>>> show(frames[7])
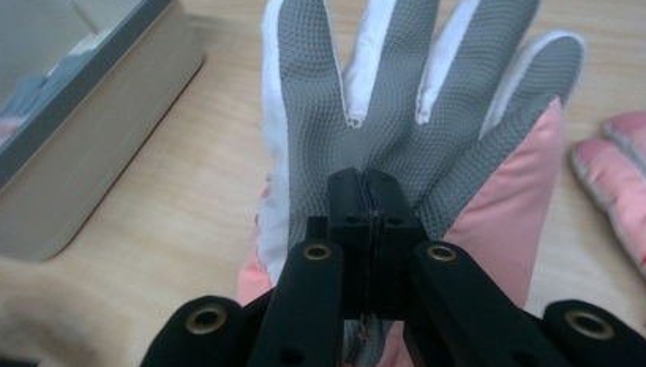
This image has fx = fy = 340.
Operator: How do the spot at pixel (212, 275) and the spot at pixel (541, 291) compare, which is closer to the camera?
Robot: the spot at pixel (541, 291)
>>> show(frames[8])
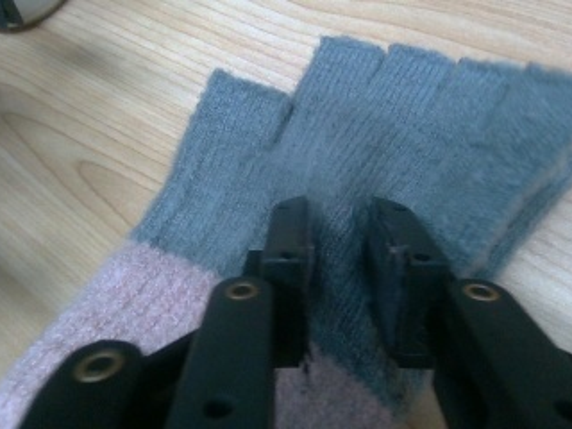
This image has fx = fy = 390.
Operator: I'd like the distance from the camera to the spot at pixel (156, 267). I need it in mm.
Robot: 114 mm
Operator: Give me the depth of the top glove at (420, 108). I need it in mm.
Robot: 111 mm
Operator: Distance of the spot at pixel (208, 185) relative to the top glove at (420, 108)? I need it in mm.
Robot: 66 mm
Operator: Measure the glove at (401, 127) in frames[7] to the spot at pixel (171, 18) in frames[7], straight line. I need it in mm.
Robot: 261 mm
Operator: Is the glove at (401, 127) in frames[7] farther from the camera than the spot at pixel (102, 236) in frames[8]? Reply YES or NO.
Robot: NO
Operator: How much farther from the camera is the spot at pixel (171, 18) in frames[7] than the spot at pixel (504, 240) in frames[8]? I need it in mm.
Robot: 194 mm
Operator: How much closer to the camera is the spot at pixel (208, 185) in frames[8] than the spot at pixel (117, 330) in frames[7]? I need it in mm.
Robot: 115 mm
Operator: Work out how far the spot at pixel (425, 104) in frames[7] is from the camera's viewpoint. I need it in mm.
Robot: 128 mm
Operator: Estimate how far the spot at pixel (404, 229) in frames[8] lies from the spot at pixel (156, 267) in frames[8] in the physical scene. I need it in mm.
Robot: 72 mm
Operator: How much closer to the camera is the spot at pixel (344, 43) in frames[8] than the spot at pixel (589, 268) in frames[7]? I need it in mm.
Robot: 73 mm
